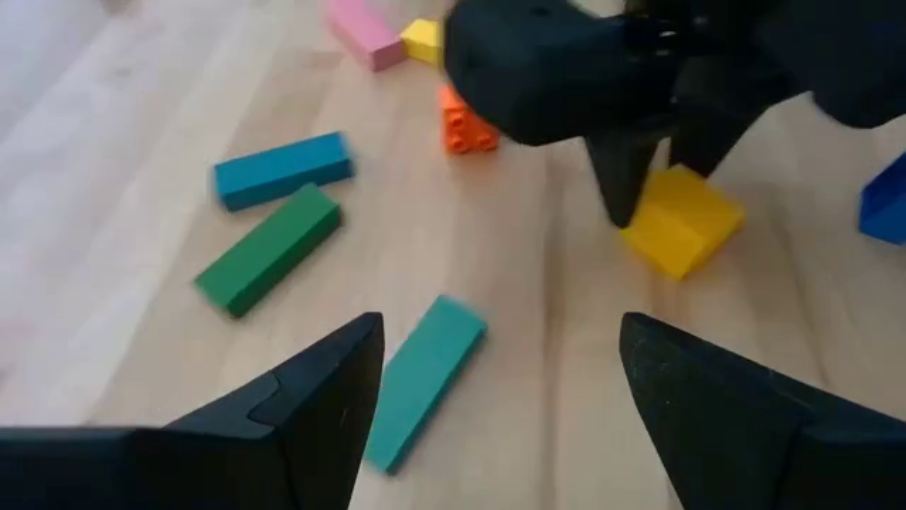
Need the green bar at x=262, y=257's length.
7.3 centimetres
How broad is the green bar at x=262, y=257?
2.6 centimetres
